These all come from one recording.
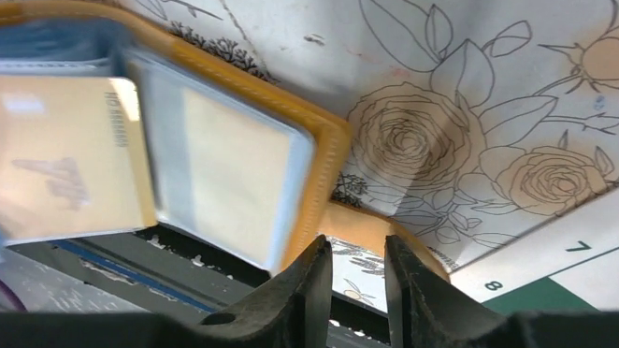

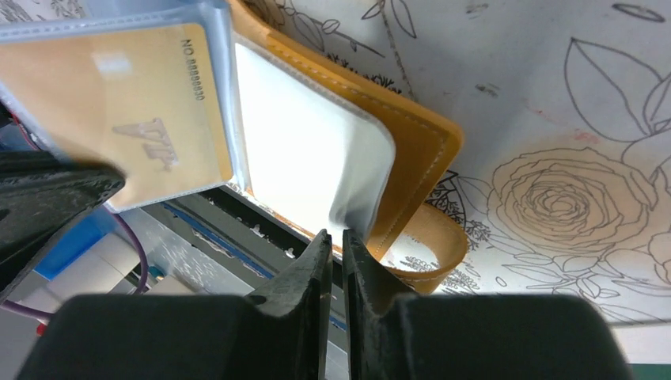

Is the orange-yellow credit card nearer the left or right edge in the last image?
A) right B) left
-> B)
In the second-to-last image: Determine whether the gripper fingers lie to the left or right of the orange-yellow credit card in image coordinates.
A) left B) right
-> B)
